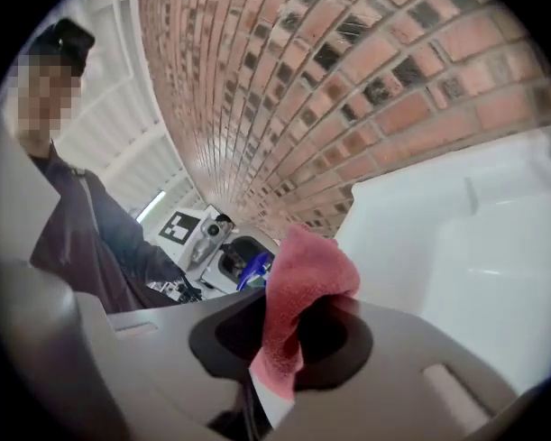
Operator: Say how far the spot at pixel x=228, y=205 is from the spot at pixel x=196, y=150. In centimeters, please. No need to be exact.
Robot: That's roughly 103cm.
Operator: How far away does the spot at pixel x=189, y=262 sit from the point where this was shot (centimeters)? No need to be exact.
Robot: I'd say 18cm.
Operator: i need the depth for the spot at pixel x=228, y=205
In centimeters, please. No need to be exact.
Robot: Around 208cm.
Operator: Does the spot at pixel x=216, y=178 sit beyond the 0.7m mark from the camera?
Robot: Yes.
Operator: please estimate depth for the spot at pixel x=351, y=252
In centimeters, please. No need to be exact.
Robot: Close to 26cm.
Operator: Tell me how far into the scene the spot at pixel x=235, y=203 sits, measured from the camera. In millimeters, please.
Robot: Around 1631mm.
